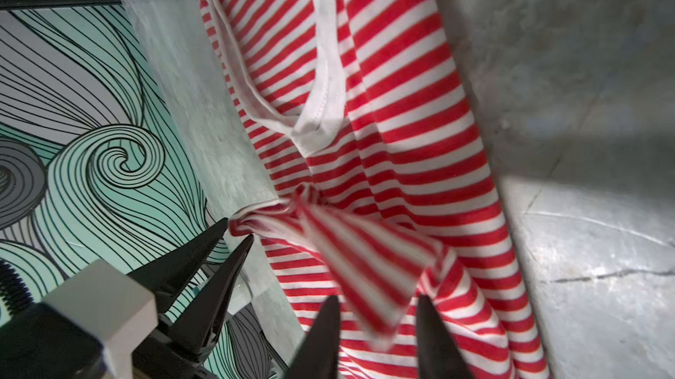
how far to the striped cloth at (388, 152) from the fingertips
Estimated at 5.4 centimetres.
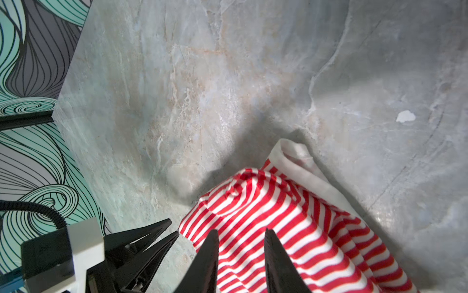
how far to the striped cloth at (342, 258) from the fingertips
Estimated at 7.5 centimetres.
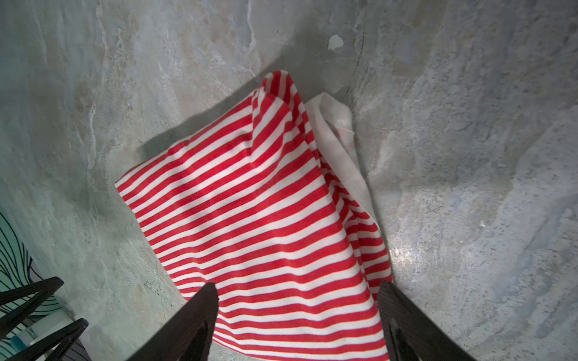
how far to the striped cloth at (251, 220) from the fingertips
Estimated at 6.0 centimetres.
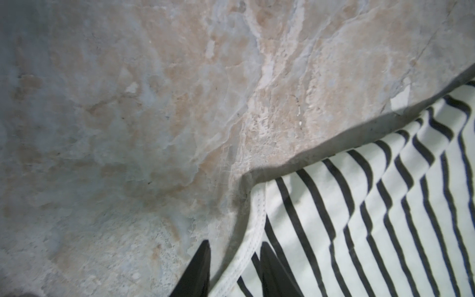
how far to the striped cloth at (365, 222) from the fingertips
Estimated at 11.1 centimetres.
